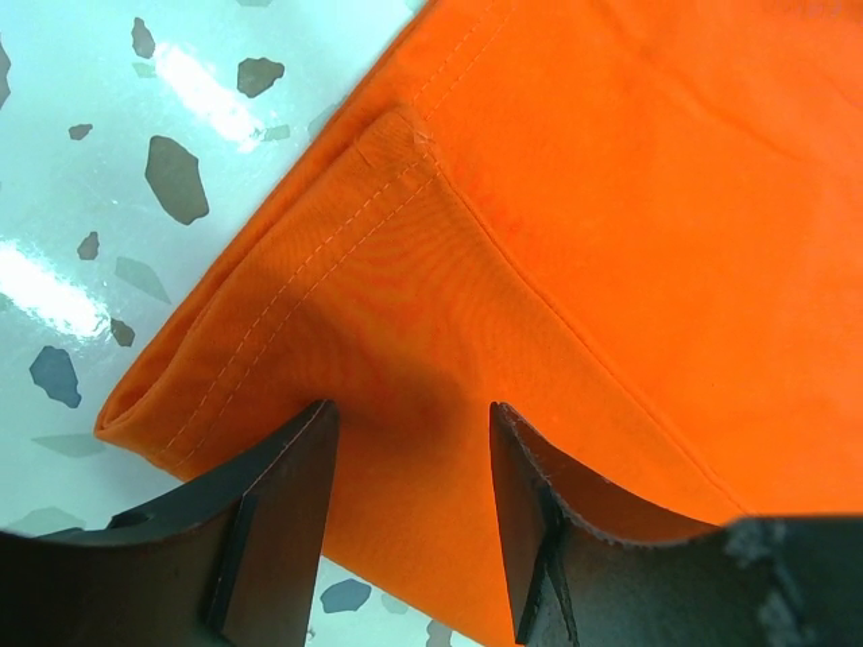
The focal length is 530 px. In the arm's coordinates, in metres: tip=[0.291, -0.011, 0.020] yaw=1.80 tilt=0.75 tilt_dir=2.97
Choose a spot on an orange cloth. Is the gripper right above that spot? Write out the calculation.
Orange cloth: pixel (576, 212)
Where the gripper would land: (400, 403)
Error right in the picture ≈ 0.058 m
Error up in the picture ≈ 0.057 m
Picture right, in the arm's axes = (cos(yaw), sin(yaw)) = (cos(1.80), sin(1.80)) = (-0.227, 0.974)
Picture up, in the arm's axes = (-sin(yaw), cos(yaw)) = (-0.974, -0.227)
Move = error right × picture right + error up × picture up = 0.058 × (-0.227, 0.974) + 0.057 × (-0.974, -0.227) = (-0.069, 0.044) m
Target = tip + move = (0.291, -0.011) + (-0.069, 0.044) = (0.222, 0.033) m
Distance to move = √((-0.069)² + 0.044²) = 0.082 m
Lined up (within 0.02 m)? 0.082 ≥ 0.02, so no
